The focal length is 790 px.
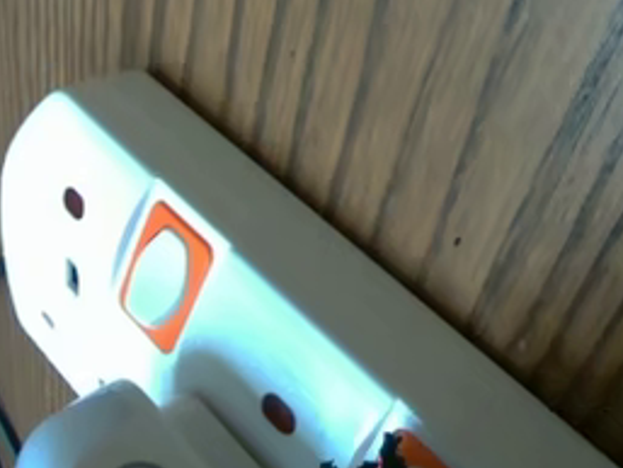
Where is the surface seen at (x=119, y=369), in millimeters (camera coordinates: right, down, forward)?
(-35, 25, 149)

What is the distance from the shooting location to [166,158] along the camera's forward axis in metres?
0.135

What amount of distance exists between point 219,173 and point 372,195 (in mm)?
28

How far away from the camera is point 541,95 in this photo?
0.304ft

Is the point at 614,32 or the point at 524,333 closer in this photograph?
the point at 614,32

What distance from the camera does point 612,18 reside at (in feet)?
0.271

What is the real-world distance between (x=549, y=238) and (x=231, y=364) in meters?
0.051

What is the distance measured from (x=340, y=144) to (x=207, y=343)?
0.037 m

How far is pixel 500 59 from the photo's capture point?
95 millimetres

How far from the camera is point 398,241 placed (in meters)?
0.120

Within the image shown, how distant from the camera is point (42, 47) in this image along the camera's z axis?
186 millimetres

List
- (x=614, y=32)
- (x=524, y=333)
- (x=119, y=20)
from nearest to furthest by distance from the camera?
(x=614, y=32) < (x=524, y=333) < (x=119, y=20)

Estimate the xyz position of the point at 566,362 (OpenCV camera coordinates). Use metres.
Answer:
(0.034, 0.017, 0.104)

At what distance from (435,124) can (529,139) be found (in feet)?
0.050

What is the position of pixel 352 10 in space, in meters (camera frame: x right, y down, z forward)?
(0.006, -0.032, 0.111)

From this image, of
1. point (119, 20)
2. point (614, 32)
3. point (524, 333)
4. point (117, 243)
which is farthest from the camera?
point (119, 20)

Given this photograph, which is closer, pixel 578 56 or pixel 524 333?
pixel 578 56

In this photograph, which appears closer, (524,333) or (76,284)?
(524,333)

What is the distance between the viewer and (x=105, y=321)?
145mm

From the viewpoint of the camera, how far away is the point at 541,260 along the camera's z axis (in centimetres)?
10.1

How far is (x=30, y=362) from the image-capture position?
0.900 feet
